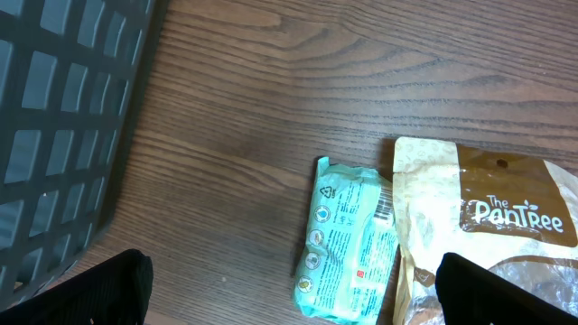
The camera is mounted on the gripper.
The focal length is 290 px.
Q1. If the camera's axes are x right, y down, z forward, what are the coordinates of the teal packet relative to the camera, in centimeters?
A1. 4.3, 7.7, 22.6

